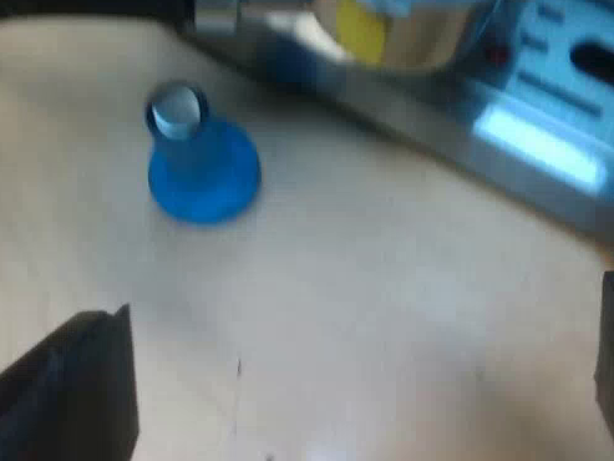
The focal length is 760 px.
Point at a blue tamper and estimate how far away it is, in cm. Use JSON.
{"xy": [202, 162], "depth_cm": 31.4}
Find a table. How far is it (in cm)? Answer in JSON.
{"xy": [374, 274], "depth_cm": 34.1}
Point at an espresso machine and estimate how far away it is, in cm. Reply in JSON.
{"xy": [585, 112], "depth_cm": 30.5}
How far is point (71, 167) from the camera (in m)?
0.359
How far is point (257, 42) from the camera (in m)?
0.340
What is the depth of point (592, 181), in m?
0.300
